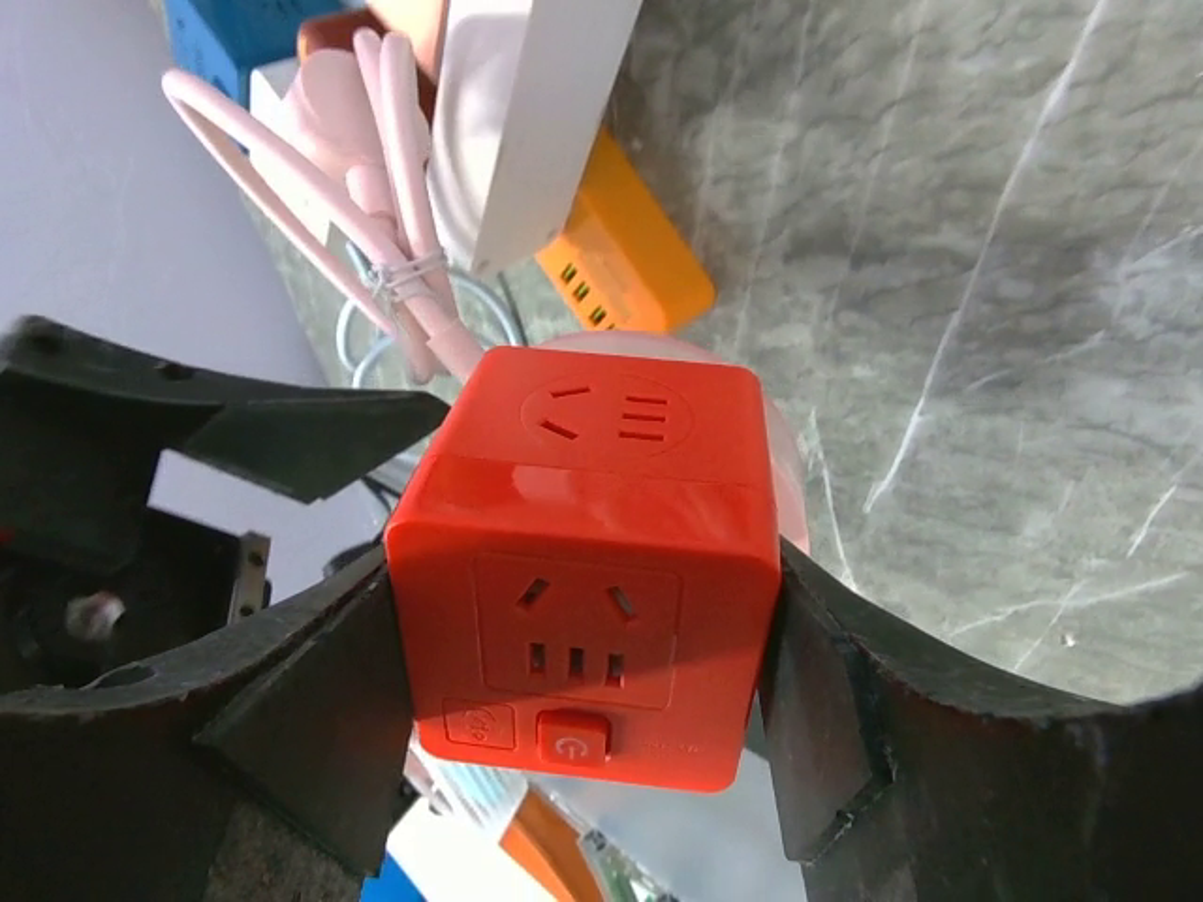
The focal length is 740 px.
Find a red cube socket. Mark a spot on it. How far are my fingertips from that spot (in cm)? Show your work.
Where the fingertips would meet: at (588, 539), depth ≈ 14.9 cm
Red cube socket: at (591, 547), depth ≈ 10.4 cm
Forward = object depth - fingertip depth = 10.4 - 14.9 = -4.5 cm
Right of the fingertips ≈ 0.2 cm
Down from the fingertips ≈ -0.4 cm
Straight-line distance = sqrt(forward^2 + right^2 + down^2) = sqrt((-4.5)^2 + 0.2^2 + (-0.4)^2) = 4.5 cm
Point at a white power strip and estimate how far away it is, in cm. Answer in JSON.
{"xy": [527, 115], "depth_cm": 22.5}
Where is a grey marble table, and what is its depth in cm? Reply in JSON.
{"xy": [978, 280], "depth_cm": 22.1}
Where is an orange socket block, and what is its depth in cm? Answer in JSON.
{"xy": [630, 275], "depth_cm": 28.7}
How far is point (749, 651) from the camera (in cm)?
11.2
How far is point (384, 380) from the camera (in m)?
0.63
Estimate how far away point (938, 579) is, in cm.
29.3
